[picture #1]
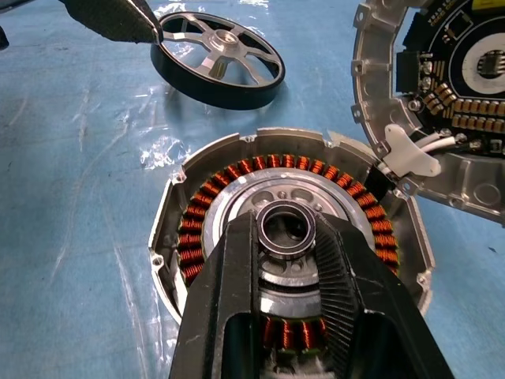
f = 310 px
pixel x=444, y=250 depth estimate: 14.0 cm
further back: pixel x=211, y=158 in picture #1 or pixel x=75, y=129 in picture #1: Pixel x=75, y=129 in picture #1
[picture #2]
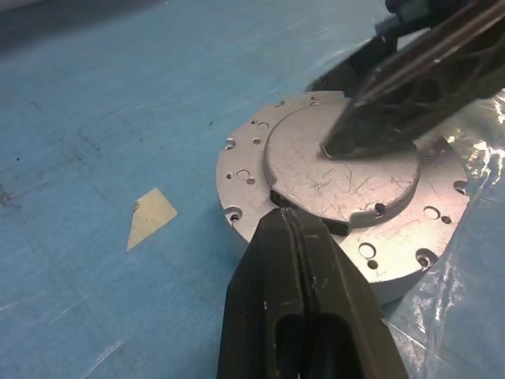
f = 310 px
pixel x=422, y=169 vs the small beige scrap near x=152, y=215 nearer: Pixel x=422, y=169
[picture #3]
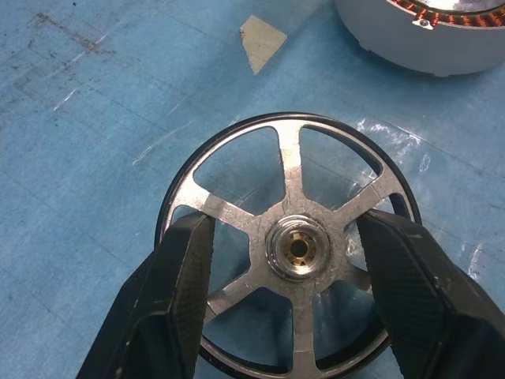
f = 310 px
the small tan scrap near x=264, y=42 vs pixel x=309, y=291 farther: The small tan scrap near x=264, y=42
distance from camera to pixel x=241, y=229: 9.5 cm
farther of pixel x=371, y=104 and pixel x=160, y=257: Pixel x=371, y=104
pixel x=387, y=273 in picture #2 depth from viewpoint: 9.4 cm
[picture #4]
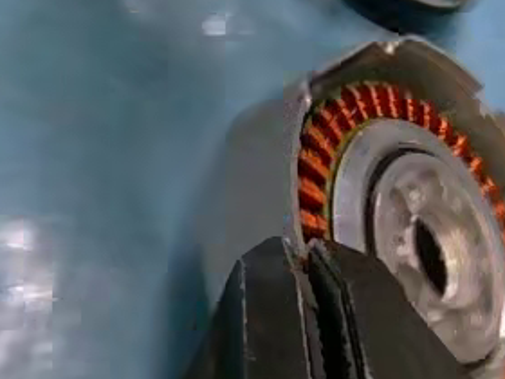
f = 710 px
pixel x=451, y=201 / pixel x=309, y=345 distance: 8.4 cm
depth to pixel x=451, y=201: 14.7 cm
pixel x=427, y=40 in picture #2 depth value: 9.8 cm
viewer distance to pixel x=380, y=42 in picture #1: 10.6 cm
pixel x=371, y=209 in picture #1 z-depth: 11.7 cm
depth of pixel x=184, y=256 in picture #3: 7.3 cm
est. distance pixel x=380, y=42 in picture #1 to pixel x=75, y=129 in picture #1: 16.8 cm
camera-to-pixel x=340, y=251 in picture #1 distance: 7.6 cm
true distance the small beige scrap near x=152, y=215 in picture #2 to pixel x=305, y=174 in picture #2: 8.8 cm
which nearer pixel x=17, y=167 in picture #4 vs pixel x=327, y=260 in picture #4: Pixel x=327, y=260 in picture #4
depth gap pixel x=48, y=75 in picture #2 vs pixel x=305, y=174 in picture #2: 16.1 cm
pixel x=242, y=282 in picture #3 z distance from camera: 9.2 cm
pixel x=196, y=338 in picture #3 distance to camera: 7.6 cm
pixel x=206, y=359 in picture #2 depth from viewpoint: 11.4 cm
